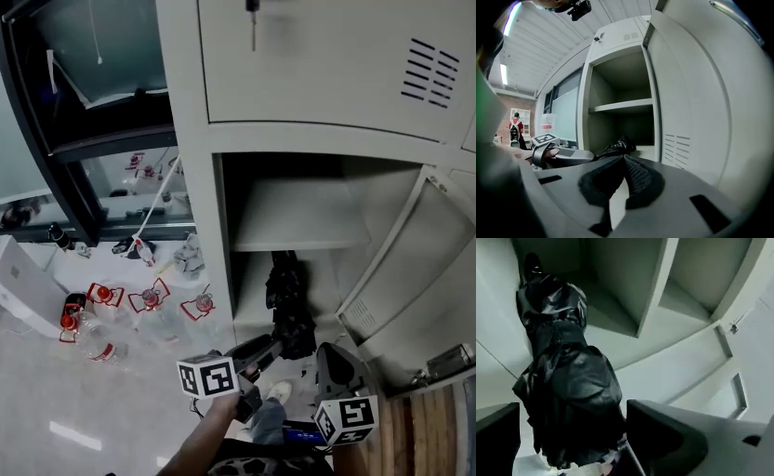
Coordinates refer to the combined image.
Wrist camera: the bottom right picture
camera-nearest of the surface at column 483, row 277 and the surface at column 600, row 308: The surface at column 483, row 277.
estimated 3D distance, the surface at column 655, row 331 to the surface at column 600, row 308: 143 mm.
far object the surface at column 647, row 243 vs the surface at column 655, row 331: The surface at column 655, row 331.
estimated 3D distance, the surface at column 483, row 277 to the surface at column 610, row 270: 315 mm.
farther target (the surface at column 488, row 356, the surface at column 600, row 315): The surface at column 600, row 315.
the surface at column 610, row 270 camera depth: 314 mm.
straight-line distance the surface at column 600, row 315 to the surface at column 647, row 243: 199 mm.
